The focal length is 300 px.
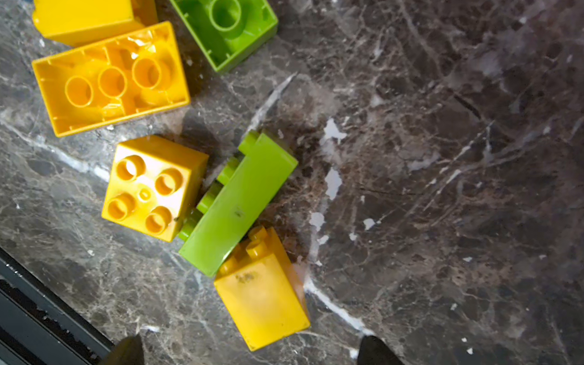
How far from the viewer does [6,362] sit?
167 mm

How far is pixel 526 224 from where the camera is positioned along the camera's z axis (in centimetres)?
17.5

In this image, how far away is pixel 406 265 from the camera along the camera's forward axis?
0.574 ft

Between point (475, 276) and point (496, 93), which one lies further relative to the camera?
point (475, 276)

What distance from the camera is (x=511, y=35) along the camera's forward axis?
0.153m

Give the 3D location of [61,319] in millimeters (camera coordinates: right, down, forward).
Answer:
(-142, 79, 166)

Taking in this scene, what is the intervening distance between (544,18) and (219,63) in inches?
5.78

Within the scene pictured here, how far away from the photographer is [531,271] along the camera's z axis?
0.594ft

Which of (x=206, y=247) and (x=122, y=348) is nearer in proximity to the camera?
(x=122, y=348)

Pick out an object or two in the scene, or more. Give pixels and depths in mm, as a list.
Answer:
- small yellow brick [260,293]: 137 mm

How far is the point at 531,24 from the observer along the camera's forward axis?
15.3 cm

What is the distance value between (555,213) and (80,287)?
0.261 metres

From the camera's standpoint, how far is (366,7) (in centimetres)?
14.4

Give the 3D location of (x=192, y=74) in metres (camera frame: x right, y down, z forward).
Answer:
(-0.050, -0.050, 0.143)

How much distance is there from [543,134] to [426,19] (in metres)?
0.078

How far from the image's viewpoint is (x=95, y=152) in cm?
14.7

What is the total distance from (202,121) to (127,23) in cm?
5.2

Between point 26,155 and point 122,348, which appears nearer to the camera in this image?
point 122,348
